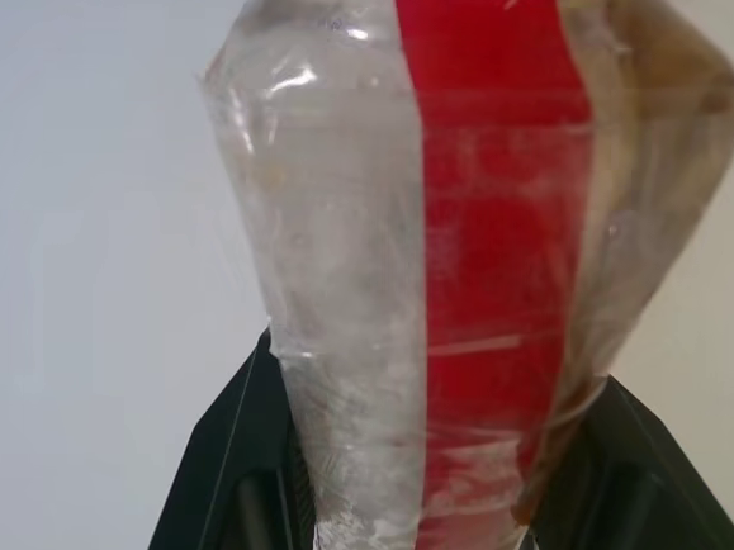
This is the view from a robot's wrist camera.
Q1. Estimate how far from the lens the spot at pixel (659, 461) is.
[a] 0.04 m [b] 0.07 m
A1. b

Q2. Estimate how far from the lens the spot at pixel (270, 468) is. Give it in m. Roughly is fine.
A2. 0.06 m.

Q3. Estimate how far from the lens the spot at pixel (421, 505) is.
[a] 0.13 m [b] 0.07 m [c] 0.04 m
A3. b

